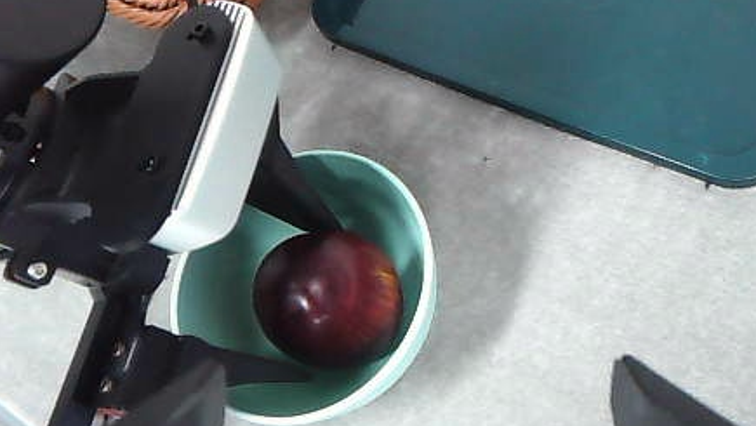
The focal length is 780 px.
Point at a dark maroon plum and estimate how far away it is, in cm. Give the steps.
Pixel: (327, 298)
Opposite edges: (254, 299), (400, 299)
Size in the image = 400 - 254 = 146 px
Real size ≈ 6.3 cm
Distance = focal length · real size / size in the image = 780 · 6.3 / 146 = 33.7 cm
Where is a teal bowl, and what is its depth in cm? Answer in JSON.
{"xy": [365, 197], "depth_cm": 37.6}
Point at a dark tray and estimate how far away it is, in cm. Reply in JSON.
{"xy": [656, 6], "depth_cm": 38.9}
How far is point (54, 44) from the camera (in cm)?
18.2
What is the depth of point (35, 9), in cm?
17.9
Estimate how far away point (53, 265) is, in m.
0.243
